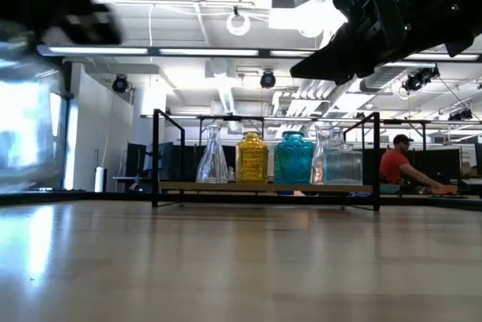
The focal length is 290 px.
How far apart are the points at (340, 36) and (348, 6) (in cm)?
5.6
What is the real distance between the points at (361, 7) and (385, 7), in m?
0.03
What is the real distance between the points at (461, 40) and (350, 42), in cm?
14.3
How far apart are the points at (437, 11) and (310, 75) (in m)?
0.16
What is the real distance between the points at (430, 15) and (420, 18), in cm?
1.2
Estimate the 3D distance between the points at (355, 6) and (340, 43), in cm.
5.3
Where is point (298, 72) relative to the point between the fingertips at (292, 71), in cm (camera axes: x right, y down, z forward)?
0.7, 0.3, -0.5
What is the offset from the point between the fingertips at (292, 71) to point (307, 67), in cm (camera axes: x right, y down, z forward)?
1.7, -0.2, -0.9
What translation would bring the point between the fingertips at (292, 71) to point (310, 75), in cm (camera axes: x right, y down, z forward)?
2.2, 0.6, -0.1
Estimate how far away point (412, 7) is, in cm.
34.3
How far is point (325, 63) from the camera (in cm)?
35.3
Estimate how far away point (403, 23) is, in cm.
27.3
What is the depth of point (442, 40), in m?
0.35
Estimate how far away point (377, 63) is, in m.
0.35
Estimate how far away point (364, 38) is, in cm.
32.4
